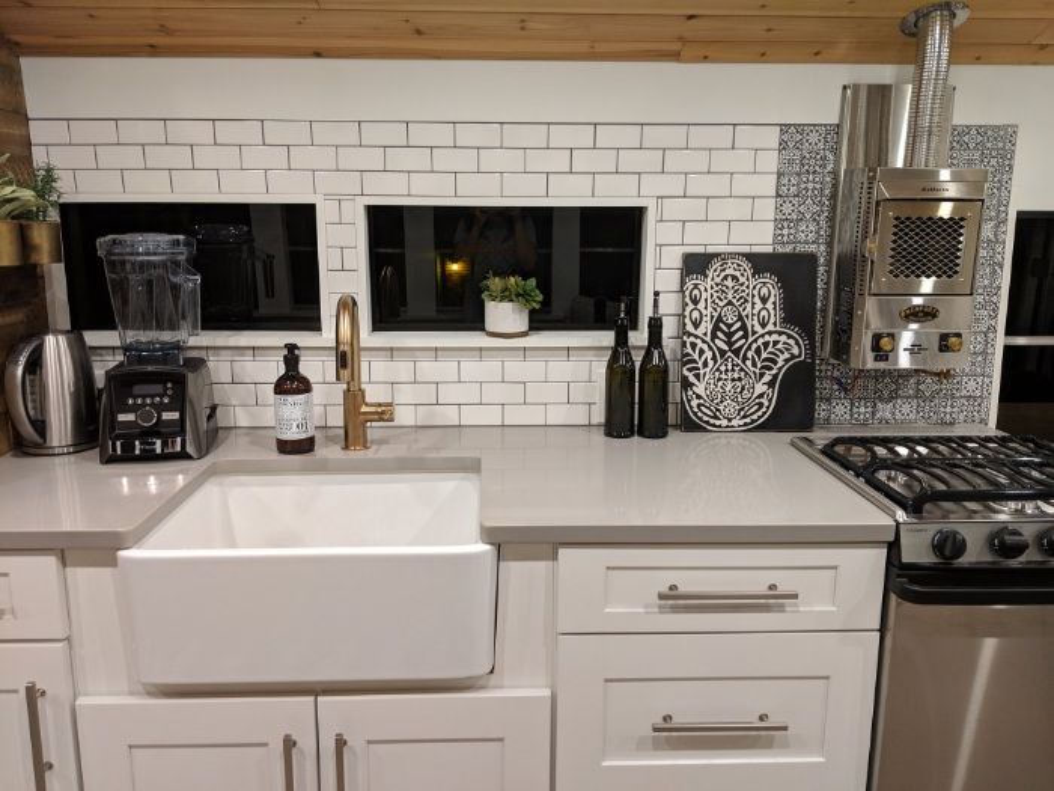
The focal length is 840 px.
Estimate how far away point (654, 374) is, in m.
2.133
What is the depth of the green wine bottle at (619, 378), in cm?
213.1
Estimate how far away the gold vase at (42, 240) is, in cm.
183.7
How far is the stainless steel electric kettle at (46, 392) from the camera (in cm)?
191.5
